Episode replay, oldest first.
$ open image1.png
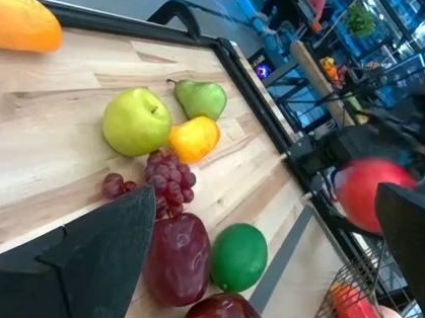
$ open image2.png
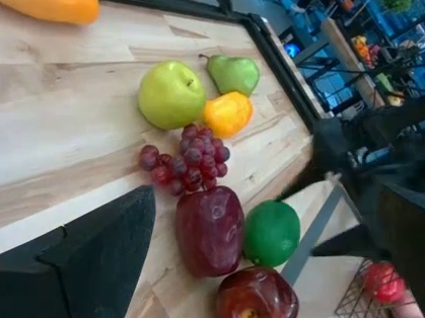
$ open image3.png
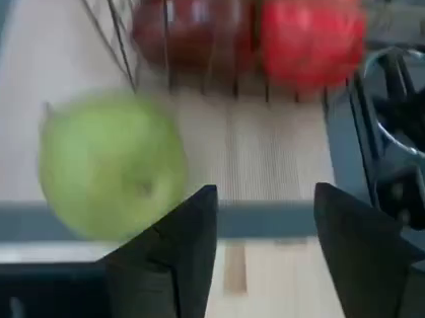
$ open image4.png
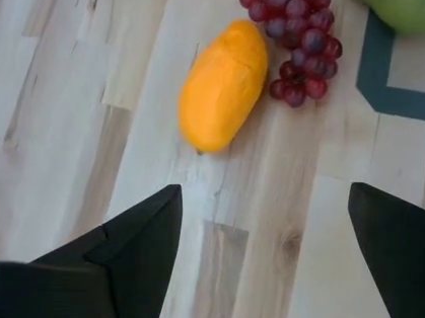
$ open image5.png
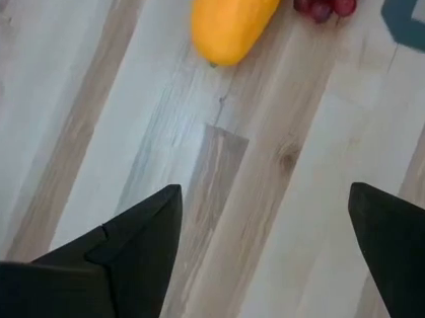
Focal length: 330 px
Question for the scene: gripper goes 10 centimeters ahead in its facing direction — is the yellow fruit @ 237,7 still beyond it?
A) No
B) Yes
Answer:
B
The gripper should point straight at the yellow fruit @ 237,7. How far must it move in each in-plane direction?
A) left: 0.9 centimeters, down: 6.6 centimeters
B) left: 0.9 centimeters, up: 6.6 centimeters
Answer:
B
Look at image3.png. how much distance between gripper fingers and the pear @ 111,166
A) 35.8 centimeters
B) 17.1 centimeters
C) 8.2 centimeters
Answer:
C
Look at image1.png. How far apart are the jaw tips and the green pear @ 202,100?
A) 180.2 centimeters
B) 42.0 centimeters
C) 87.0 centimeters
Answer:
B
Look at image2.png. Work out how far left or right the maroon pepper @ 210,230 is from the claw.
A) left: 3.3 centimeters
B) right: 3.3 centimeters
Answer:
A
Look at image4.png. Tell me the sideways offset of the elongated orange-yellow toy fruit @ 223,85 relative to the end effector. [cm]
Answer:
Left: 2.0 centimeters
